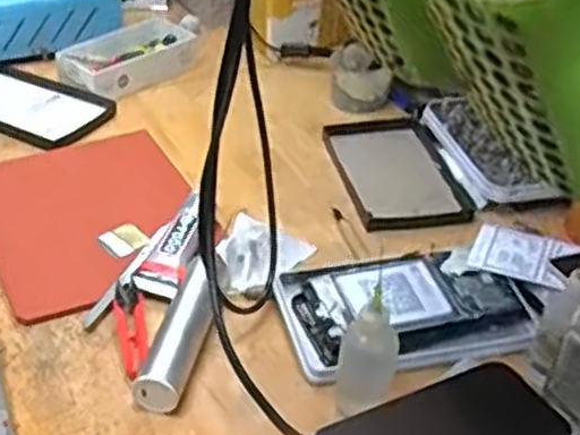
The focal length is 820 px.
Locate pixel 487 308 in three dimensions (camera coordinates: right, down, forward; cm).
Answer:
(14.4, 7.1, 64.3)

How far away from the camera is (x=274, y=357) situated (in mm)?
614

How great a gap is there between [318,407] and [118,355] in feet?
0.50

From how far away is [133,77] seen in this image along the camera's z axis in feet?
3.02

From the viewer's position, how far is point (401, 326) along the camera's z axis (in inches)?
24.24

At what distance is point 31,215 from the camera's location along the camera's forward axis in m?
0.72

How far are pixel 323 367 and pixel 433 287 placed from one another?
0.12 m

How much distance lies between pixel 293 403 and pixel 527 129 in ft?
1.03

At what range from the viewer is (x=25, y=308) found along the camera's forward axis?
24.39 inches

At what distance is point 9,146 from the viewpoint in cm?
83.9

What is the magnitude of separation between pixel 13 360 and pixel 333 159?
1.266ft

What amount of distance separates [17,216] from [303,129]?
0.31 metres

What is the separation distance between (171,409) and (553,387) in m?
0.25

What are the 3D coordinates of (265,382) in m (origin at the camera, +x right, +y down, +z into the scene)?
(-0.019, 0.121, 0.595)

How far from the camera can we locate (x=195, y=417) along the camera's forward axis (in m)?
0.55

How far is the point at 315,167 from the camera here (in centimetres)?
82.2

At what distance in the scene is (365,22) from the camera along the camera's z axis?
415mm

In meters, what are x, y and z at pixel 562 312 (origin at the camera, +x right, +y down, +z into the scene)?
(0.174, 0.064, 0.569)
